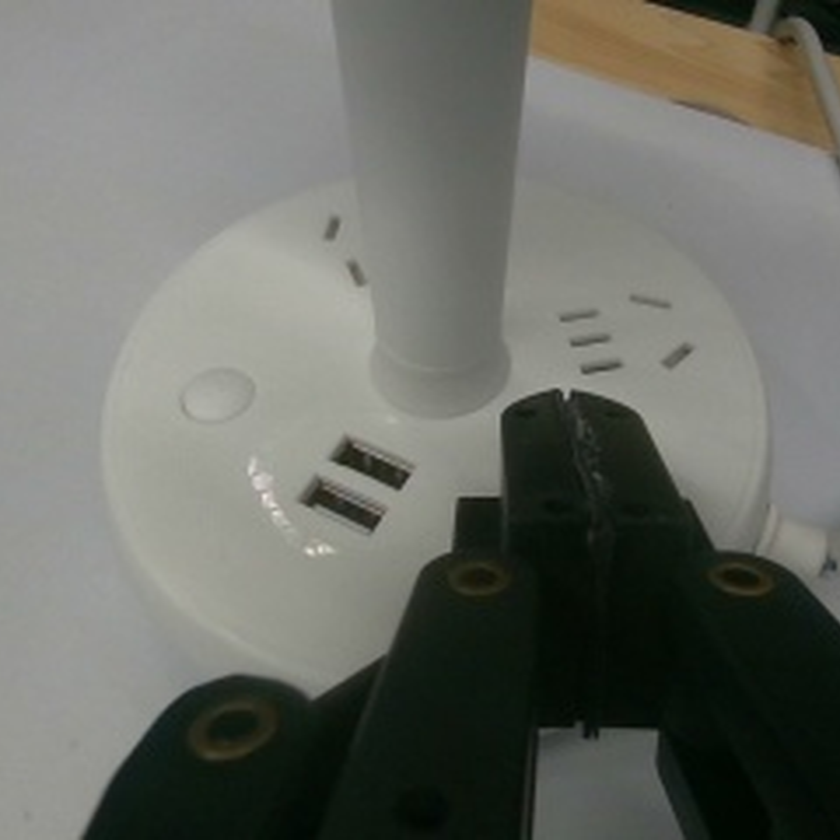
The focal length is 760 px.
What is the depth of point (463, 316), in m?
0.115
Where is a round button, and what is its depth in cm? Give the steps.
Pixel: (215, 393)
Opposite edges: (183, 395), (253, 395)
Size in the image = 253 - 183 = 70 px
Actual size ≈ 1.2 cm
Distance from the camera = focal length * actual size / size in the image = 760 * 1.2 / 70 = 13.0 cm
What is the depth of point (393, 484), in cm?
12.1
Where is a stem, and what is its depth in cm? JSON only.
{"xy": [428, 194], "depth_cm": 9.6}
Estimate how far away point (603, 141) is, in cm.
22.8
